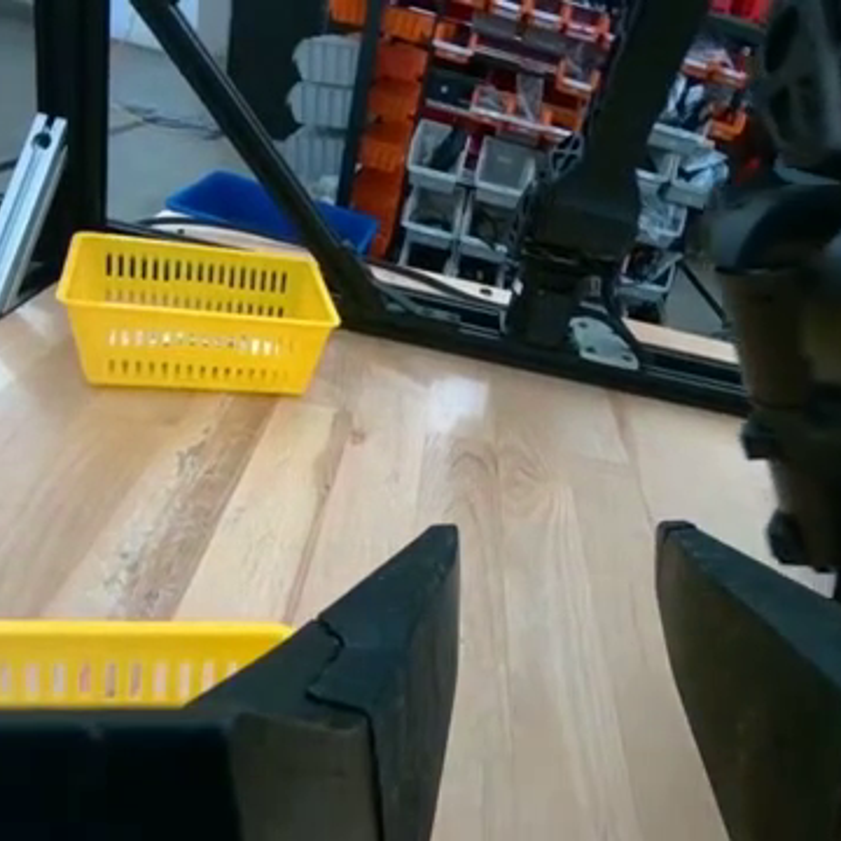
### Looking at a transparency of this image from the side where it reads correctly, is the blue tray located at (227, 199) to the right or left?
Left.

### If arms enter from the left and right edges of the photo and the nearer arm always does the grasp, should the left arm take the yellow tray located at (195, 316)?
Yes.

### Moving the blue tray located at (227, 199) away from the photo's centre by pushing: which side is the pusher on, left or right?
Right.

